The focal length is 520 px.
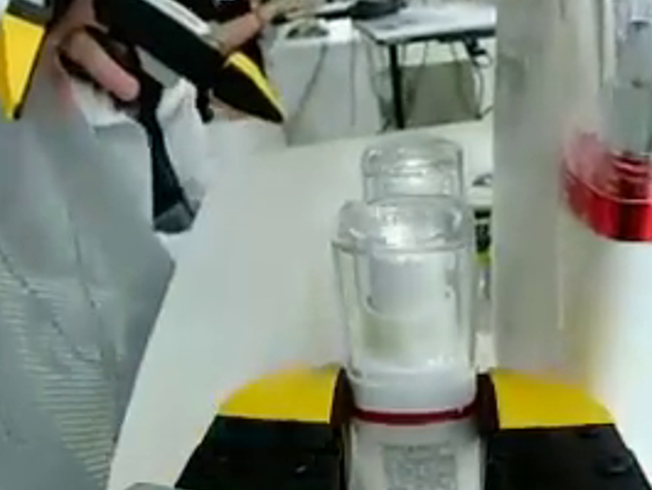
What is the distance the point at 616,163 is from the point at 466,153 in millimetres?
446

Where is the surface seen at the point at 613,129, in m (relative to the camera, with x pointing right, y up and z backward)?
(0.058, 0.022, -0.092)

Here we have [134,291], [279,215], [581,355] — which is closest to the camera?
[581,355]

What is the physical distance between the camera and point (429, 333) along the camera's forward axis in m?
0.099

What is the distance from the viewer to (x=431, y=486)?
108mm

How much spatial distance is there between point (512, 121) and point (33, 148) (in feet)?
0.941

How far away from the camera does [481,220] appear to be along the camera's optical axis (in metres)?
0.366

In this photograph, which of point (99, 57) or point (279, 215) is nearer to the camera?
point (99, 57)

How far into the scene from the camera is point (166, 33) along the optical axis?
0.280 meters

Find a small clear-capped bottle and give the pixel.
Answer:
(407, 355)

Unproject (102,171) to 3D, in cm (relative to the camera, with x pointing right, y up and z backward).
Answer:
(-16.3, 4.5, -35.0)

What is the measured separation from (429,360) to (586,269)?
37 mm

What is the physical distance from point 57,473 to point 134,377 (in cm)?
8.8

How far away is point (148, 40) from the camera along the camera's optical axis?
282 mm

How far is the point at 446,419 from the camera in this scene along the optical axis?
101 mm

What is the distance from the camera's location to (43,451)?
8.28 inches

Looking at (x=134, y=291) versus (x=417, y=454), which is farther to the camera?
(x=134, y=291)

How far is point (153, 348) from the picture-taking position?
28.4 centimetres
